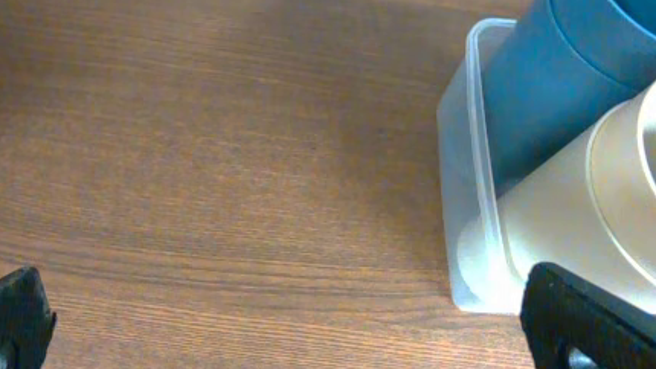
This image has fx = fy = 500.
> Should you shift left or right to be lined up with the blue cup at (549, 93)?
right
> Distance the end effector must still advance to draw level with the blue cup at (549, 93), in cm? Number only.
17
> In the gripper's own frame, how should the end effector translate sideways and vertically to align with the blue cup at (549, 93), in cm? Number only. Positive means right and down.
(14, 3)
